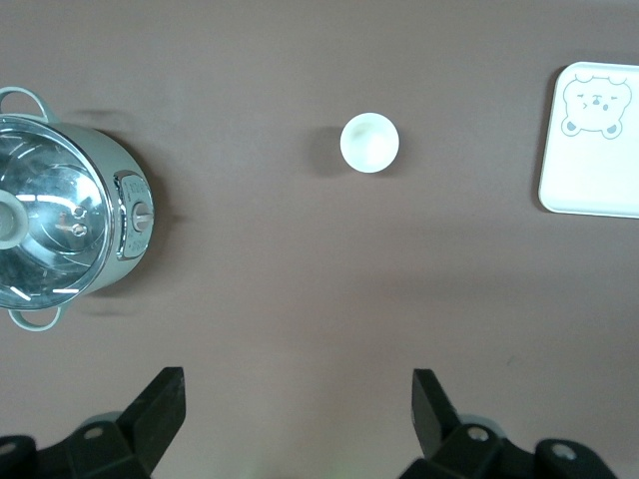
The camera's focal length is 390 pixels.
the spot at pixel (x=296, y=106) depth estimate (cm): 58.3
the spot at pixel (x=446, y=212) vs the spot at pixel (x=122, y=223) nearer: spot at pixel (x=122, y=223)
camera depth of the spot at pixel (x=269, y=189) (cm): 60.3
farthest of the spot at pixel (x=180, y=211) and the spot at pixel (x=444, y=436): spot at pixel (x=180, y=211)
